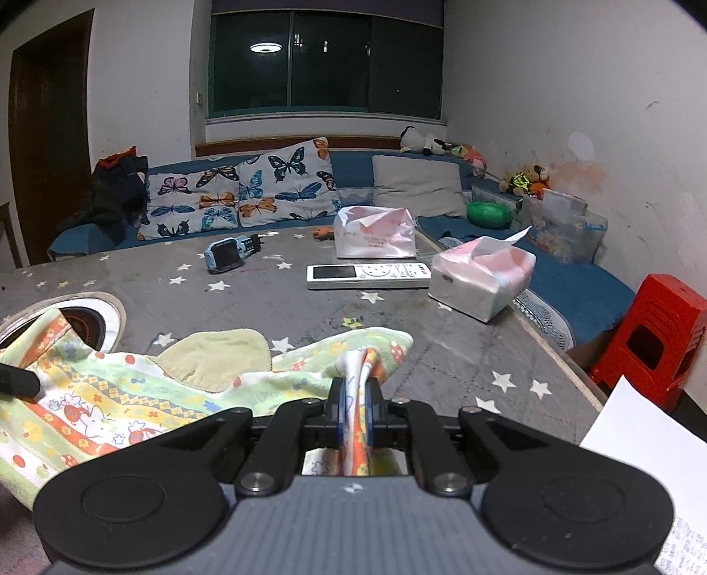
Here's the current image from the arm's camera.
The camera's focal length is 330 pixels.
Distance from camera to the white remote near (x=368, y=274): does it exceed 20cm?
yes
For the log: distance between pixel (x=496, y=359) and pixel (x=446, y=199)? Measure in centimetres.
That's roughly 185.9cm.
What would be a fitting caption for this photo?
A black gripper holds up a colorful patterned cloth in a living room with a blue sofa.
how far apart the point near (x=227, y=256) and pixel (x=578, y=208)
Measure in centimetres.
They're about 161.7cm apart.
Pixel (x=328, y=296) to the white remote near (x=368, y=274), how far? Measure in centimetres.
Straight line: 5.8cm.
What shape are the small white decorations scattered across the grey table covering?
Five-pointed stars
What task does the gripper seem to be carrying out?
It seems to be handling a piece of patterned fabric, perhaps to fold or move it.
